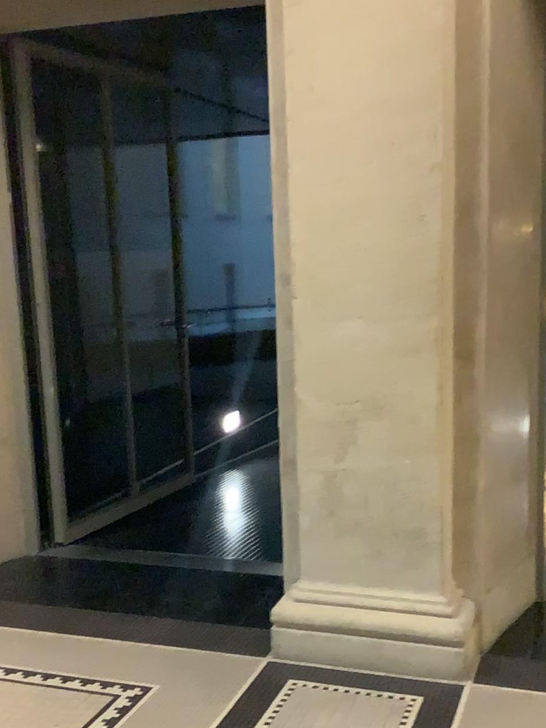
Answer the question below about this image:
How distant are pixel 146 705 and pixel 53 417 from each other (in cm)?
199

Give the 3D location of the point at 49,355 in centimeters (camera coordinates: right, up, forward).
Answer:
(-111, 4, 471)

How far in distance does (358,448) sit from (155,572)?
150 centimetres

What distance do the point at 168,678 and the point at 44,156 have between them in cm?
259

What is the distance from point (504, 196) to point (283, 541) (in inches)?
59.5

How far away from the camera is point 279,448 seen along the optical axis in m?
3.52

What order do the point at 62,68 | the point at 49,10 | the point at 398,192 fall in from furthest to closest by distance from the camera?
the point at 62,68, the point at 49,10, the point at 398,192

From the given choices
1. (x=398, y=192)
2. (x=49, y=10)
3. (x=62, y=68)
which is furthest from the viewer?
(x=62, y=68)

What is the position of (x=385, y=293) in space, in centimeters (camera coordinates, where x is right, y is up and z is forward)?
(39, 24, 324)

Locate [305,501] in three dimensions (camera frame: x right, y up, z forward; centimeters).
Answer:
(12, -51, 344)

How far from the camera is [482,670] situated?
3238mm

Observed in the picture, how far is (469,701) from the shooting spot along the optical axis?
3.04 meters

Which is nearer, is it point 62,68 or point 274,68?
point 274,68

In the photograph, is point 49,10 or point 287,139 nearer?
point 287,139

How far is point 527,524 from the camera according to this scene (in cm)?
373

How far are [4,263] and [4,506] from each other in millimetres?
1199

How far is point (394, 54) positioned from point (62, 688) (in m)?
2.43

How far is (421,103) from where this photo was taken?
10.3ft

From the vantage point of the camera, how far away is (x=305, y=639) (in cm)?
340

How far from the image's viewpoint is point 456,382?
326cm

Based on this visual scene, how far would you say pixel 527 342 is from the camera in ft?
11.6

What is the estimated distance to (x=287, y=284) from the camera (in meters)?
3.37
